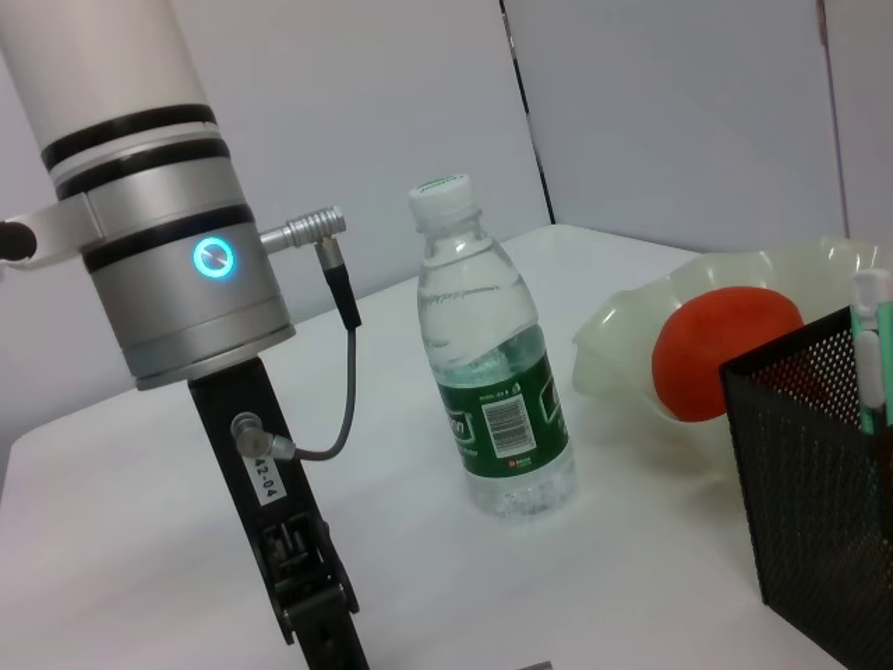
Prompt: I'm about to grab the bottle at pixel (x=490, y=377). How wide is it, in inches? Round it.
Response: My estimate is 2 inches.

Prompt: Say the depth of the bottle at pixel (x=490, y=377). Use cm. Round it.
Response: Maybe 41 centimeters.

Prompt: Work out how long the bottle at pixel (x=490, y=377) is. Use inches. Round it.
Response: Estimated 7 inches.

